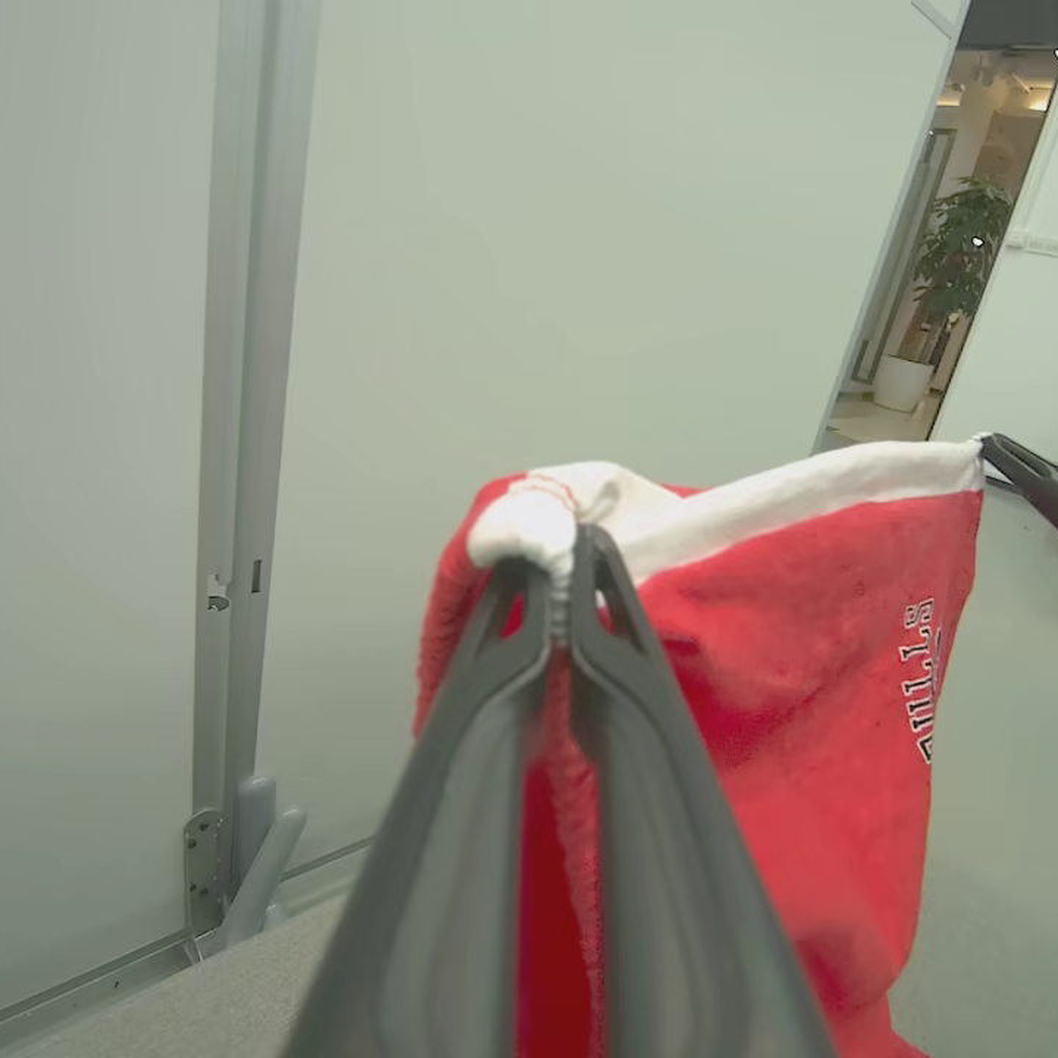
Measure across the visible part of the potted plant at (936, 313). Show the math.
True span ≈ 131.6 cm
Edge pixels: (904, 410), (983, 176)
Apparent span = √((983 - 904)² + (410 - 176)²) = 247 px
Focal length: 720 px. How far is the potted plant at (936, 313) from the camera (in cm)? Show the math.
Distance = focal length × true span / apparent span = 720 × 131.6 / 247 = 383.6 cm
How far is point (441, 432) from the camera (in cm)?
74.9
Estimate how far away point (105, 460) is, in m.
0.537
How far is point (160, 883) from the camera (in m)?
0.724
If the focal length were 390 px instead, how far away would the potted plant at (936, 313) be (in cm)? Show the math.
Distance = focal length × true span / apparent span = 390 × 131.6 / 247 = 207.8 cm
